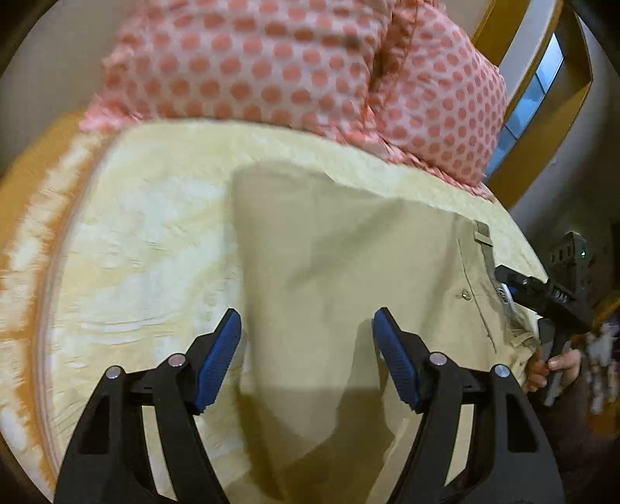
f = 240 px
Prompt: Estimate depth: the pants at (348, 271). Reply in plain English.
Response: The camera sees the pants at (348, 271) at a depth of 18.2 centimetres.

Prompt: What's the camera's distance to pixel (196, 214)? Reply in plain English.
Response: Measured from the camera, pixel (196, 214) is 17.8 centimetres away.

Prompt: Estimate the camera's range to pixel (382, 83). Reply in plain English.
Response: From where the picture was taken, pixel (382, 83) is about 38.8 centimetres away.

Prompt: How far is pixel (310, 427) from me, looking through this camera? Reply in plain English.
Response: The picture puts pixel (310, 427) at a depth of 11.0 centimetres.

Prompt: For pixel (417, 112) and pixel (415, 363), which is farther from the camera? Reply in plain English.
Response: Between pixel (417, 112) and pixel (415, 363), the object deeper in the scene is pixel (417, 112).

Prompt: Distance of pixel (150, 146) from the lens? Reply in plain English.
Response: Seen from the camera, pixel (150, 146) lies at a depth of 21.2 centimetres.

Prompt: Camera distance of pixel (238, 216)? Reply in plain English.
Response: The picture puts pixel (238, 216) at a depth of 18.9 centimetres.

